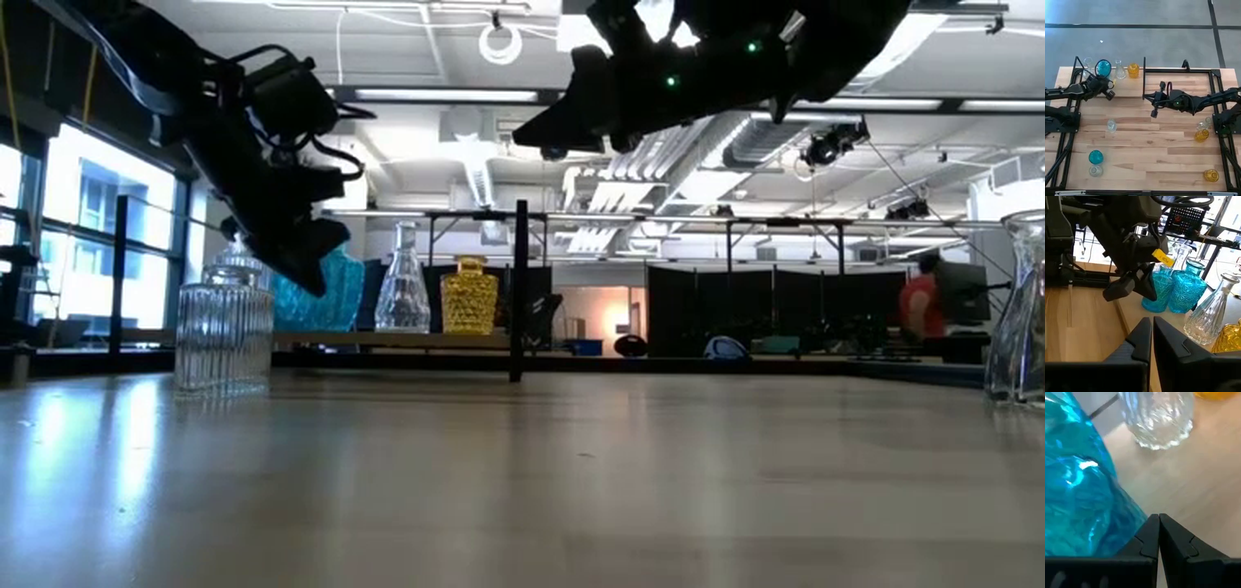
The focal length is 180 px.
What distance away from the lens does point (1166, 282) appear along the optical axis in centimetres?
40.2

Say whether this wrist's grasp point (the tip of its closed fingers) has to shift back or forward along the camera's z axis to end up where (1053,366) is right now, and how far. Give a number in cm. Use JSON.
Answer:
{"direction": "back", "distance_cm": 7.6}

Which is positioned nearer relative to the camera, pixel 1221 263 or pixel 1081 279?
pixel 1081 279

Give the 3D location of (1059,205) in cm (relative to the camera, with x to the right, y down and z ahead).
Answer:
(-20.6, -21.5, 41.9)

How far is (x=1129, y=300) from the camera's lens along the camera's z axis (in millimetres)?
448

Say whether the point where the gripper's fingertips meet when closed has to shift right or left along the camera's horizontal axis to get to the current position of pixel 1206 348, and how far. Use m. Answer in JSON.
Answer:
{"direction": "right", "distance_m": 0.122}

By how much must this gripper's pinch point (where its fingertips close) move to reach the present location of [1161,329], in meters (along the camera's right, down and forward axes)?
(0.003, -0.002, -0.024)

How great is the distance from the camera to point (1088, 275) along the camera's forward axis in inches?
21.78

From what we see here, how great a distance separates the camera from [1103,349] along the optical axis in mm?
348

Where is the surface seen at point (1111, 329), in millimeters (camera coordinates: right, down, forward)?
(-73, 82, 404)

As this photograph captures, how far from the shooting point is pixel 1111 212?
277mm

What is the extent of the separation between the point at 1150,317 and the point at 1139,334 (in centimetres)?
33.4

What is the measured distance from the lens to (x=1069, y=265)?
52.9 cm

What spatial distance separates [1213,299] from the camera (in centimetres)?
35.5

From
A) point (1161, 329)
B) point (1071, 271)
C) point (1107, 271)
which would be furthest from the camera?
point (1107, 271)

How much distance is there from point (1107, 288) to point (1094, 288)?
238mm

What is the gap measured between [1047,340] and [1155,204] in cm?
30.8

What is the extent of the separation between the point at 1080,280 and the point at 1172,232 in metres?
1.976

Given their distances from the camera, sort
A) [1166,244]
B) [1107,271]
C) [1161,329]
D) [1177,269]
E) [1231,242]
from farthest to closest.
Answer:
[1231,242] → [1107,271] → [1177,269] → [1166,244] → [1161,329]

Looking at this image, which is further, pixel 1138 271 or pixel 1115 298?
pixel 1138 271

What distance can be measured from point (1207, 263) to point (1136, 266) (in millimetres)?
3405

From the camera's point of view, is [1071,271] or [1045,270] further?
[1071,271]

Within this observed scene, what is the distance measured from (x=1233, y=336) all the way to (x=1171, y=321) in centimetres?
14.4

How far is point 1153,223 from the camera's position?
285 millimetres

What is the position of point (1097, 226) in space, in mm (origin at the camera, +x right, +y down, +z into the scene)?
(-76, -115, 295)

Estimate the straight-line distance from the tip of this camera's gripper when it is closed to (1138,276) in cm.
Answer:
23.1

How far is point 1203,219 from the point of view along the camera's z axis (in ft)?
7.494
